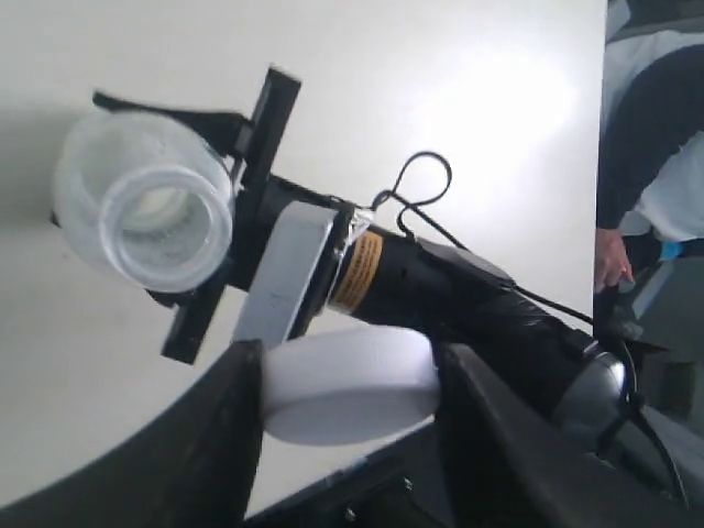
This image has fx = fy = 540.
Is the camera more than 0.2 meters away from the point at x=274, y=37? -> yep
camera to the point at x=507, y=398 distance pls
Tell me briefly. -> The point at x=507, y=398 sits about 0.091 meters away.
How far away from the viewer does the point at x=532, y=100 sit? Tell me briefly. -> Its depth is about 0.617 meters.
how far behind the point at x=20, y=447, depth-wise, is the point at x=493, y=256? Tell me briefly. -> The point at x=493, y=256 is farther by 0.262 meters.
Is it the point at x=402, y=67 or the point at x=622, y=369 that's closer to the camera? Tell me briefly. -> The point at x=622, y=369, it seems.
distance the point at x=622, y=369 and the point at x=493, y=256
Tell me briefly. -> I'd say 0.343 meters.
